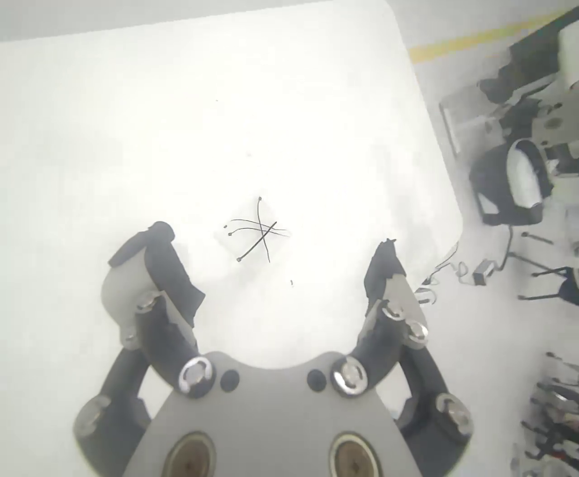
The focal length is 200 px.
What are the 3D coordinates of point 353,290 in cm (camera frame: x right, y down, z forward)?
(14.1, 10.0, 38.0)

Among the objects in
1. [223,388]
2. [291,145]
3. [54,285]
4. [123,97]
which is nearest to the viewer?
[223,388]

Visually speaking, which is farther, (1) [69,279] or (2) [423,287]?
(2) [423,287]

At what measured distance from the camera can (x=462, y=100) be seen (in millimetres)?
1797

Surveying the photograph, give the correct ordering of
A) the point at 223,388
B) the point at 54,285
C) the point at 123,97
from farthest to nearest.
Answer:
the point at 123,97, the point at 54,285, the point at 223,388

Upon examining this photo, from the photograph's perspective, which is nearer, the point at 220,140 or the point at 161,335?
the point at 161,335

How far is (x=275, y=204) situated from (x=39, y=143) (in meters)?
0.267

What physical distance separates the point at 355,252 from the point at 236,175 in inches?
10.12

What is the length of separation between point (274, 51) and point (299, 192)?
0.735 ft

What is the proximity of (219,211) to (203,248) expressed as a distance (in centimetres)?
5.5

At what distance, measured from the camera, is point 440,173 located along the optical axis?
509 millimetres

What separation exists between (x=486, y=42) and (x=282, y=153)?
10.550ft

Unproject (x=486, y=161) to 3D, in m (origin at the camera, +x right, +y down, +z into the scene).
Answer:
(1.754, -0.636, 1.701)

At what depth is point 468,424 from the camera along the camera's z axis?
0.198ft

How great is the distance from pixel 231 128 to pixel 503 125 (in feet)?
9.989

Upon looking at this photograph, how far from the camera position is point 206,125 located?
0.275 metres

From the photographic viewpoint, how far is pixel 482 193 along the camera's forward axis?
179.0 cm

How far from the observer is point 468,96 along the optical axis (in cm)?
184.2

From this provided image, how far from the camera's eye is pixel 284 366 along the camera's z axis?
0.313m

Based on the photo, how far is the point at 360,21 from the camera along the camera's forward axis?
1.309ft

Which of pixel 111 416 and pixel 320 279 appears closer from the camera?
pixel 111 416

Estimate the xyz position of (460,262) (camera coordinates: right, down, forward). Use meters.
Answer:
(1.571, 0.223, 1.747)

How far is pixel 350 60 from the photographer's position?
0.388 metres
